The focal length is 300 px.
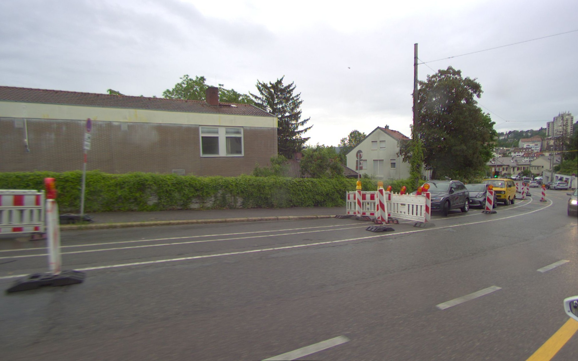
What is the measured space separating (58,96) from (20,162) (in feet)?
16.7

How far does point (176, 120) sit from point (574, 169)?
77059 mm

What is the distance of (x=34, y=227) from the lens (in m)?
7.13

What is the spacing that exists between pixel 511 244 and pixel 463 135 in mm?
32700

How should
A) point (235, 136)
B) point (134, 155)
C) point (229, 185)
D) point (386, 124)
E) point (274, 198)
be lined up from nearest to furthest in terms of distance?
1. point (229, 185)
2. point (274, 198)
3. point (134, 155)
4. point (235, 136)
5. point (386, 124)

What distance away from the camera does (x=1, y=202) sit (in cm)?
684

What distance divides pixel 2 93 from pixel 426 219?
23.7m

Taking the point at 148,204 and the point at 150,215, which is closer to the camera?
the point at 150,215

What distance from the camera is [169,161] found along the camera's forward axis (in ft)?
65.7

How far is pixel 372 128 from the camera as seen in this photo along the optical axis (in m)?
45.0

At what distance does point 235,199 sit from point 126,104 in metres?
12.1

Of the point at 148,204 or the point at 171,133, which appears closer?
the point at 148,204

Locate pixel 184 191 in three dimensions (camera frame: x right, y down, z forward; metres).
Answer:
(-4.16, 0.34, 11.56)

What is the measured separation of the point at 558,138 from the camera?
219ft

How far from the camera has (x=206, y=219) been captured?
32.1 ft

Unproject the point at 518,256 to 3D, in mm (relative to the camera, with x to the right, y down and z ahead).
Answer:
(4694, 1466, 6133)

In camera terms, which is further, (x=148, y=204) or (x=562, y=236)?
(x=148, y=204)

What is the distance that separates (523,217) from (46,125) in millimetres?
24660

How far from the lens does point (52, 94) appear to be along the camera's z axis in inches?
761

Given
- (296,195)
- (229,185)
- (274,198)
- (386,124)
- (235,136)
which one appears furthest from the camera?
(386,124)

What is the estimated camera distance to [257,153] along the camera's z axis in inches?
909

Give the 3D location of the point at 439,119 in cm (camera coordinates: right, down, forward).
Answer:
(2004, -818, 3996)

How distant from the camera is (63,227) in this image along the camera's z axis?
786cm
